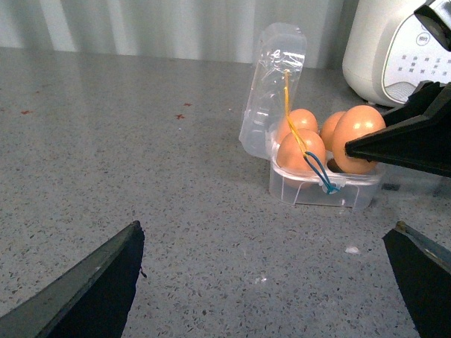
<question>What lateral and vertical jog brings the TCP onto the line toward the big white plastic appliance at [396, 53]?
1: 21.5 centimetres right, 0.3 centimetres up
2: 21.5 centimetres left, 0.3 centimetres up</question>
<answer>1</answer>
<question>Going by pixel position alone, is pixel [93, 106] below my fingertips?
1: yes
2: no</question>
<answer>2</answer>
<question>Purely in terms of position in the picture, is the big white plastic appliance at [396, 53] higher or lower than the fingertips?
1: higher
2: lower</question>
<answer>1</answer>
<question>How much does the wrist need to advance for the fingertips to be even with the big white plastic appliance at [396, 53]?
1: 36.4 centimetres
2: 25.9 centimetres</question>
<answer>1</answer>
